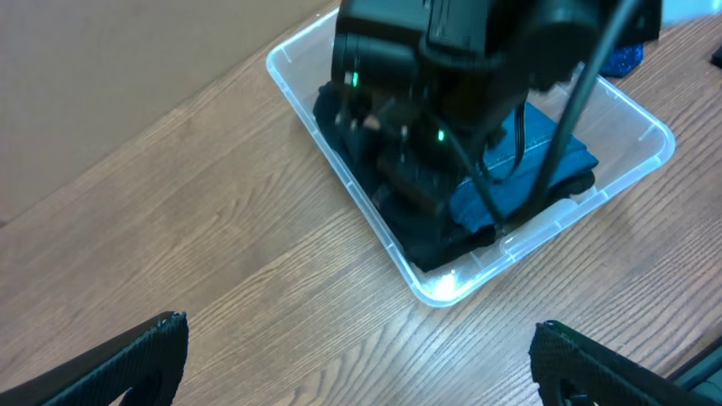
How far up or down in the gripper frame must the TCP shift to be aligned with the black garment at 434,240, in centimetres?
down 13.6 centimetres
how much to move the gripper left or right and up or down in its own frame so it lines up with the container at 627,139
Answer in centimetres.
right 26.7 centimetres / down 3.0 centimetres
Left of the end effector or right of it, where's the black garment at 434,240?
right
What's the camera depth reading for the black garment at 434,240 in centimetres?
around 39.2 centimetres
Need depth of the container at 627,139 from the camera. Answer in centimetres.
around 36.5 centimetres
